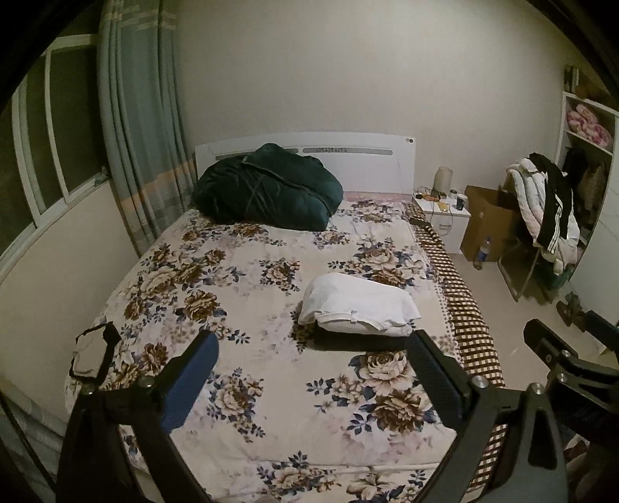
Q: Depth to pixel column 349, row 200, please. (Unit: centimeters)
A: ~157.8cm
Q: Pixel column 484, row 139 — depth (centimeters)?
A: ~139.6cm
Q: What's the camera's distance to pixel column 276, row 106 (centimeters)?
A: ~142.9cm
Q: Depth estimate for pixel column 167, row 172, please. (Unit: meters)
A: ~1.399m
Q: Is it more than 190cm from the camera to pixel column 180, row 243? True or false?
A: false
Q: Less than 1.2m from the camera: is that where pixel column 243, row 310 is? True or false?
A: true
